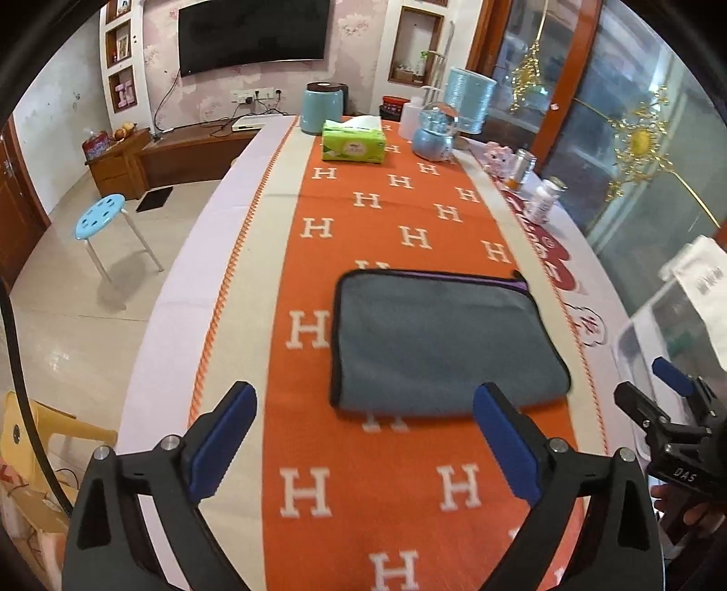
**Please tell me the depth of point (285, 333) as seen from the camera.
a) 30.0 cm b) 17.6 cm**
a) 30.0 cm

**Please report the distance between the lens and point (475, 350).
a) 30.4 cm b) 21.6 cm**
a) 30.4 cm

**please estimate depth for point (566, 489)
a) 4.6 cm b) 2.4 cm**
a) 4.6 cm

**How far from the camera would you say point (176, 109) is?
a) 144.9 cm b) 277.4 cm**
a) 144.9 cm

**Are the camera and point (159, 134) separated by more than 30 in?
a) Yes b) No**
a) Yes

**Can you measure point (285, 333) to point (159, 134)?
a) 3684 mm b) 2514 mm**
b) 2514 mm

